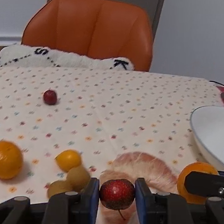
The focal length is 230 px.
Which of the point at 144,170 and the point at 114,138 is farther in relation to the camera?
the point at 114,138

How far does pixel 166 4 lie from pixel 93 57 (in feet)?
3.744

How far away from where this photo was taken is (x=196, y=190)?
5.36 inches

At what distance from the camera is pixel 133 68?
29.78 inches

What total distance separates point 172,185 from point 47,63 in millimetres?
609

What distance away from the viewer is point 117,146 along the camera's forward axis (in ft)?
0.988

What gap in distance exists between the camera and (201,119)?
0.354m

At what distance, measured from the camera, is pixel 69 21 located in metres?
0.807

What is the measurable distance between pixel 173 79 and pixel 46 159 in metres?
0.429

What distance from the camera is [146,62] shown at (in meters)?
0.748

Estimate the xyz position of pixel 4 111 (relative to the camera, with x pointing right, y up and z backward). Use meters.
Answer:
(-0.161, 0.003, -0.323)

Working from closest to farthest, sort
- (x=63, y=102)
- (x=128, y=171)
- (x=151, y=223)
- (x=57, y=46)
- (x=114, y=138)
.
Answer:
(x=151, y=223)
(x=128, y=171)
(x=114, y=138)
(x=63, y=102)
(x=57, y=46)

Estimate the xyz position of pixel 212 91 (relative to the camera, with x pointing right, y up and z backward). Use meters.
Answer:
(0.265, 0.057, -0.581)

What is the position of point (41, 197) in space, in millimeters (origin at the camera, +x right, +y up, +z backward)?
(-68, -82, -208)

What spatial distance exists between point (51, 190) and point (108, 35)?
70.9cm

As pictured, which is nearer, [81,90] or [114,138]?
[114,138]

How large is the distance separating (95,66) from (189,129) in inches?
18.22

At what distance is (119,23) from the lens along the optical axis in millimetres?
796

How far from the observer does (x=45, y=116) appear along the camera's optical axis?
0.332 meters

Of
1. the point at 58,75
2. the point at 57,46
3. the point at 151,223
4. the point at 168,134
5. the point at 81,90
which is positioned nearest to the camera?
the point at 151,223

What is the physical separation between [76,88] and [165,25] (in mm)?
1464

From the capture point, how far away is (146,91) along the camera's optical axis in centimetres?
48.4

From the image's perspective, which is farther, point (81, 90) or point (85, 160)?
point (81, 90)
